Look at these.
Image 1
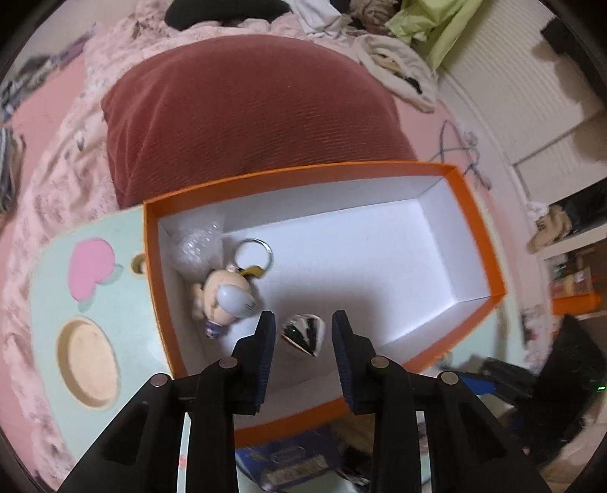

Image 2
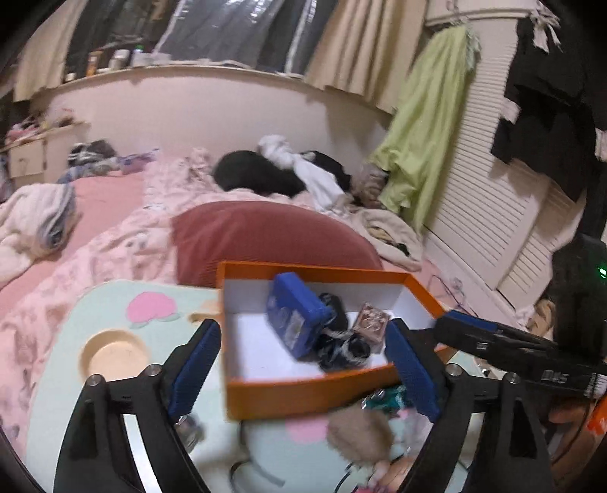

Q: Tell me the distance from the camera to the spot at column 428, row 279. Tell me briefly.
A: That's 31.0 inches.
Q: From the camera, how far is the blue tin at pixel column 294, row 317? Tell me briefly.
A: Roughly 8.0 inches from the viewpoint.
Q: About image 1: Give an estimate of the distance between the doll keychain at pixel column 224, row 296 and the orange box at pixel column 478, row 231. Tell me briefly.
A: It's about 7.8 inches.
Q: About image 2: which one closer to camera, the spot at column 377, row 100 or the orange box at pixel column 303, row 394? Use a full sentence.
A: The orange box at pixel column 303, row 394 is in front.
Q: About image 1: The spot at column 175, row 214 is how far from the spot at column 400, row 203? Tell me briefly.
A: Straight line: 7.7 inches.
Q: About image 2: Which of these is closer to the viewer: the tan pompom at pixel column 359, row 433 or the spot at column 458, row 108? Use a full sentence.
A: The closer one is the tan pompom at pixel column 359, row 433.
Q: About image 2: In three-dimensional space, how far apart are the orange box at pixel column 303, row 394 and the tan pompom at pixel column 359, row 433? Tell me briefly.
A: That's roughly 2.1 inches.
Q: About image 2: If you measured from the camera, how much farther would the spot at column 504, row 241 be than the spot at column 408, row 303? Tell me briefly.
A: 12.6 inches farther.
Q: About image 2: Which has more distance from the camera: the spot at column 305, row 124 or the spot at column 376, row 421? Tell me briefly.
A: It would be the spot at column 305, row 124.
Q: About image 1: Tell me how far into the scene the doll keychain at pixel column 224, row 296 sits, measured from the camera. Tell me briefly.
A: It's 4.8 inches away.
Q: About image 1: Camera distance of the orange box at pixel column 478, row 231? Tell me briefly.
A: Approximately 6.1 inches.
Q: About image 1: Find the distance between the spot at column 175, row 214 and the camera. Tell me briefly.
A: That's 4.6 inches.
